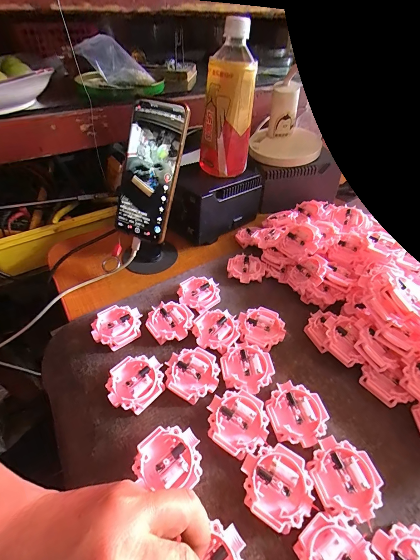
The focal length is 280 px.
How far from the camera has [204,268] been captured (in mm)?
412

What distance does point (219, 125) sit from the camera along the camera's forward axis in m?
0.394

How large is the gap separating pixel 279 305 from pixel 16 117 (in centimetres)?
40.3

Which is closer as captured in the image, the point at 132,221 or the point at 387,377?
the point at 387,377

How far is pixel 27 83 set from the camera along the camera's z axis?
0.299 meters

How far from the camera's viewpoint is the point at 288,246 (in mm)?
388

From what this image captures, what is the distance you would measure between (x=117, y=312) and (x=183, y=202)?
18.9 centimetres

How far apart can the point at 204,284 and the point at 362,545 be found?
274 mm

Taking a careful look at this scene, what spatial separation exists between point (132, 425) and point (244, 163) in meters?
0.388

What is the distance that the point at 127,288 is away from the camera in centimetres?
39.1

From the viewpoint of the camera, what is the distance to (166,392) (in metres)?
0.275

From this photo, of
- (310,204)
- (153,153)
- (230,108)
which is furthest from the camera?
(310,204)

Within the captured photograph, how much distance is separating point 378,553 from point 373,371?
0.473ft

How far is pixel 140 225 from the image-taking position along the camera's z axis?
369 millimetres

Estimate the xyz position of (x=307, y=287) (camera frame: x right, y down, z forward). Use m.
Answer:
(0.122, 0.010, 0.346)

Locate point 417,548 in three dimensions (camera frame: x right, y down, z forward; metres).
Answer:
(0.144, 0.186, 0.193)

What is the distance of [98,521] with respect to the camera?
0.153 meters

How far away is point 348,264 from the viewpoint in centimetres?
36.5

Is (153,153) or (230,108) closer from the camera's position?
(153,153)

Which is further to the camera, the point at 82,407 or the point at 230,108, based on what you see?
the point at 230,108

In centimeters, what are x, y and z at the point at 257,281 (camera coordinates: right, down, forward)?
(6.6, 0.3, 38.9)

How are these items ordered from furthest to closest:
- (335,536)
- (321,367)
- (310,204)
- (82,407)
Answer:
(310,204), (321,367), (82,407), (335,536)

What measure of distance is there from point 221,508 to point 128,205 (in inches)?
13.25
